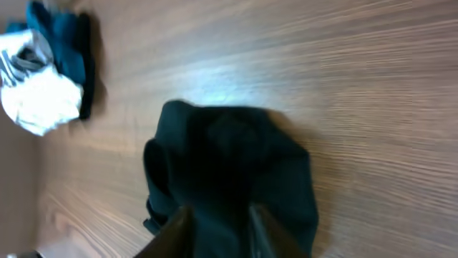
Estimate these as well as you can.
Operator: How far left or right should I steer the arm to line up with the dark fabric seen at (225, 162) in meters? Just the number. Use signs: + is right.
Robot: -0.003
Operator: By how much should the gripper move forward to bring its tips level with the dark fabric seen at (225, 162) in meters? Just the number.
Robot: 0.151
